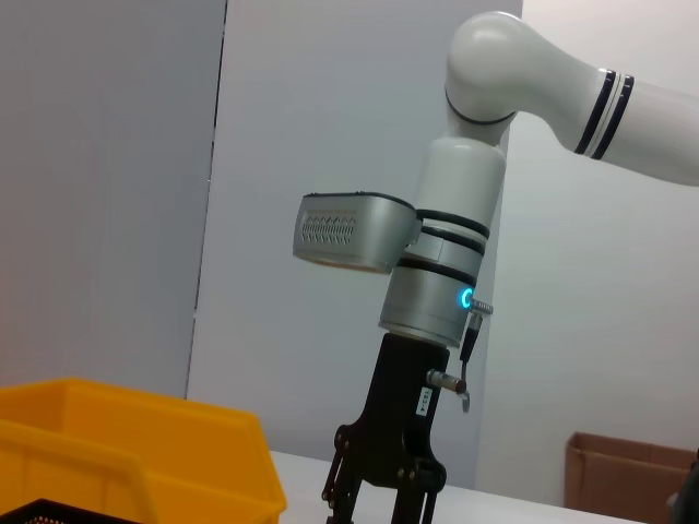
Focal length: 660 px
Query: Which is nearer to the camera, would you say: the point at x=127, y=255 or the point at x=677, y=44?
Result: the point at x=127, y=255
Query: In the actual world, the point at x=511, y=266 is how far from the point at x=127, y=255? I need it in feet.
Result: 6.8 ft
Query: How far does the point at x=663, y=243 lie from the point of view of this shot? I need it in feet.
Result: 8.5 ft
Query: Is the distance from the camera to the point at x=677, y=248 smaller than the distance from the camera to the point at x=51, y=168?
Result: nope
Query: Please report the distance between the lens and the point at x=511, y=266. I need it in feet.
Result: 8.6 ft
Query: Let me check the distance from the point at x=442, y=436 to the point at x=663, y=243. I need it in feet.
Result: 6.7 ft
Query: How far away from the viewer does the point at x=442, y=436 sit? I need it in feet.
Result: 3.0 ft
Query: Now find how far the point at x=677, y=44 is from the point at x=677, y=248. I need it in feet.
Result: 2.7 ft
